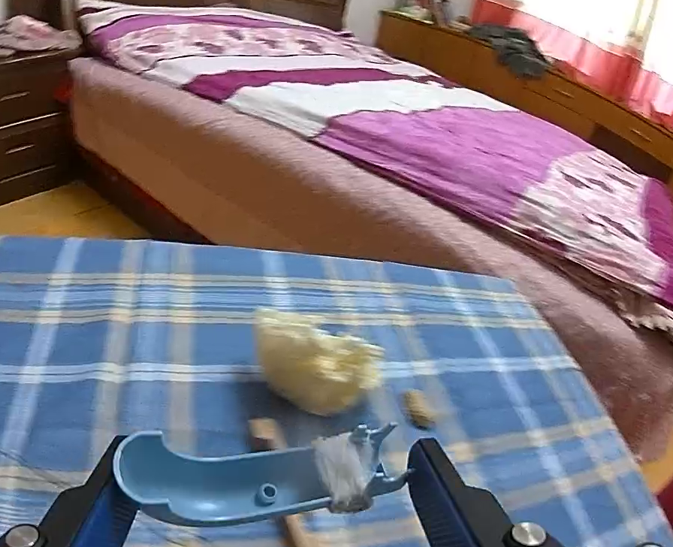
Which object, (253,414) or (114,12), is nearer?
(253,414)

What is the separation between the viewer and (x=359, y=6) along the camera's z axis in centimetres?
291.2

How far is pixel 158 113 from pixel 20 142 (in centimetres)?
62.2

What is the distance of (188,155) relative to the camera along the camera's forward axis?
1056mm

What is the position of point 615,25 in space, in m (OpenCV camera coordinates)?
(1.979, -1.758, 2.445)

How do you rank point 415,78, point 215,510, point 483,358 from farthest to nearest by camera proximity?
point 415,78 → point 483,358 → point 215,510

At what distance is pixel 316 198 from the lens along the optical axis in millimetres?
869

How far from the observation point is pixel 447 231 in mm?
774

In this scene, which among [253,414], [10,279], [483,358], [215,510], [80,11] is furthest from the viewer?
[80,11]

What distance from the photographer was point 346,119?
97.0 cm

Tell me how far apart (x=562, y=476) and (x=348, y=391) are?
154 mm

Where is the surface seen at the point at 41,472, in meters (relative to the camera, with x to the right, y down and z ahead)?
(-0.132, 0.088, 0.163)

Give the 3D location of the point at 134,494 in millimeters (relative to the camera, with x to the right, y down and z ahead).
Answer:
(-44, 49, 87)

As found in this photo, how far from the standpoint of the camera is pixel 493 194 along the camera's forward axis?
0.797 m

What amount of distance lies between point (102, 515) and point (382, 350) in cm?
23.9

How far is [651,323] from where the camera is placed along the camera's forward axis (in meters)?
0.614

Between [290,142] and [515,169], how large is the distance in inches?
20.04

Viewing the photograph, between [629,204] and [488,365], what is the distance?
111.6 centimetres

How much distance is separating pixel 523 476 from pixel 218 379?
188 millimetres

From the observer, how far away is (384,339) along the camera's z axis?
12.23 inches

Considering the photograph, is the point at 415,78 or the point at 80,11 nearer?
the point at 80,11

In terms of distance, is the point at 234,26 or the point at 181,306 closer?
the point at 181,306

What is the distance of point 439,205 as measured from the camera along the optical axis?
0.816m
